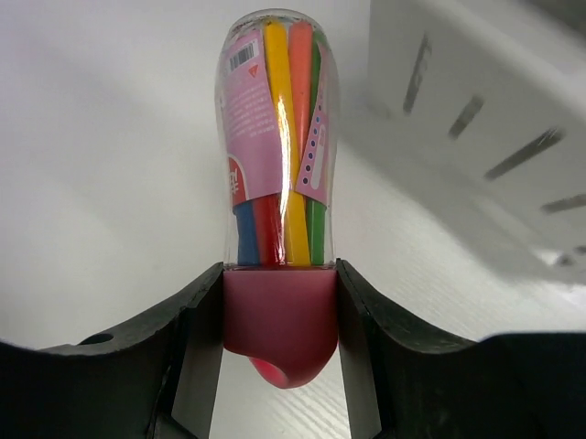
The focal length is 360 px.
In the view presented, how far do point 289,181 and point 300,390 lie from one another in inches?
6.92

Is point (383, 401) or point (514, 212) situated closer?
point (383, 401)

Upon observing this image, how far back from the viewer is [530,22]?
11.8 cm

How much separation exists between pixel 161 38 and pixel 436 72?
0.23 metres

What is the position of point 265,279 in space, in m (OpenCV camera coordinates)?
(-0.010, 0.018, 0.116)

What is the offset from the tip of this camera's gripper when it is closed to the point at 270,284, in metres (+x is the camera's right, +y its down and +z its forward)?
(-0.003, 0.001, -0.033)

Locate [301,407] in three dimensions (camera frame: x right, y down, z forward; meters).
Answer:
(0.005, 0.125, 0.243)

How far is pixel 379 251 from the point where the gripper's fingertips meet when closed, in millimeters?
114

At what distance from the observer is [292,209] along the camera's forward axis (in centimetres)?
12.3

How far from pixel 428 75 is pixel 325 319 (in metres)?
0.12

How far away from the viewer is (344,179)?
0.830 ft

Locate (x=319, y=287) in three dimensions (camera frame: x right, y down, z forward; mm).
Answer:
(8, 22, 119)

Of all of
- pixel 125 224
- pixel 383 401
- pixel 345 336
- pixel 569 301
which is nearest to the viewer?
pixel 383 401

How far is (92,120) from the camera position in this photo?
293 millimetres

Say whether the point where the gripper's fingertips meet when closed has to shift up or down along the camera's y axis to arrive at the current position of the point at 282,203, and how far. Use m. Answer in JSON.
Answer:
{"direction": "up", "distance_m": 0.025}

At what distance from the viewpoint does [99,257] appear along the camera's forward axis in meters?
0.28

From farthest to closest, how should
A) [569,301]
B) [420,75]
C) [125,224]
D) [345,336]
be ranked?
[125,224], [569,301], [420,75], [345,336]

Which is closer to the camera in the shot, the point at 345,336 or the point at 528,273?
the point at 345,336

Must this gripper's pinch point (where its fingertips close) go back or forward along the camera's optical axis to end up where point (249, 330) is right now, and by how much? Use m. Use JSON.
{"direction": "back", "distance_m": 0.032}

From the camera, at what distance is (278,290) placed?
116mm

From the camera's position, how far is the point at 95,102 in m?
0.29

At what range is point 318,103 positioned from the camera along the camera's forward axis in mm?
128

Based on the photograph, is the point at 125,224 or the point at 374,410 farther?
the point at 125,224

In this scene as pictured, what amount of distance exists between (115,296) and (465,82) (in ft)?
0.88

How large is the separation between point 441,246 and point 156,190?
0.692 feet

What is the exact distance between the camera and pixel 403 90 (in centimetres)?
18.9

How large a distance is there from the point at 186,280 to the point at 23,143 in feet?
0.62
